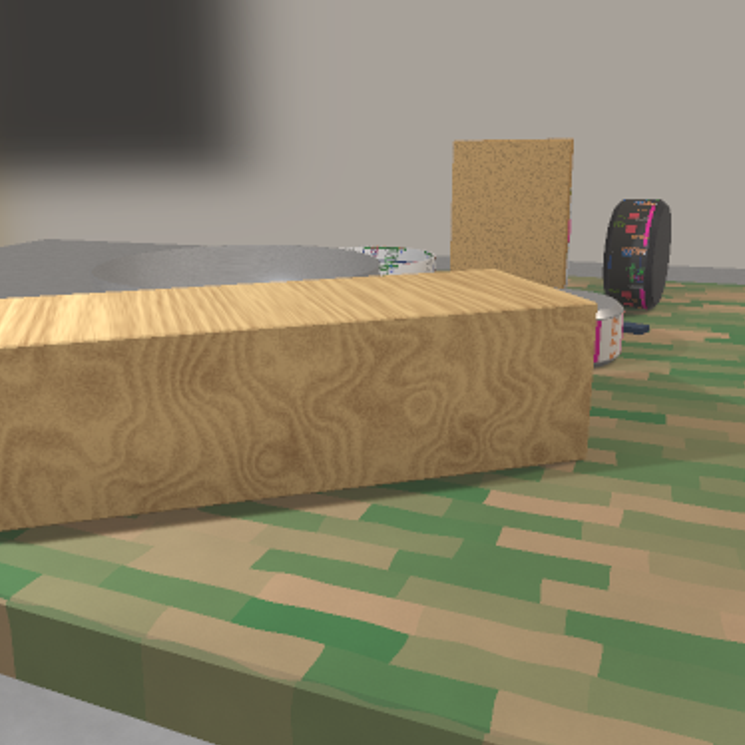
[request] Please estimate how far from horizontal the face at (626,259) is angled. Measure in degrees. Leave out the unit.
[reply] 89
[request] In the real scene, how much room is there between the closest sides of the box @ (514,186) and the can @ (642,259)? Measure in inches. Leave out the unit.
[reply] 2
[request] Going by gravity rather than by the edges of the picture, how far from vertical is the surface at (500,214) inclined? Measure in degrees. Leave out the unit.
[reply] 0
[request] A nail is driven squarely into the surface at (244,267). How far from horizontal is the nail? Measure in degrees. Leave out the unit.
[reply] 7
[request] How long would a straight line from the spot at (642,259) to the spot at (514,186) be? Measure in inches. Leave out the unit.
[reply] 5
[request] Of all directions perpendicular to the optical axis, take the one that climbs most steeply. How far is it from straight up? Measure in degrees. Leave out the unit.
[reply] 17
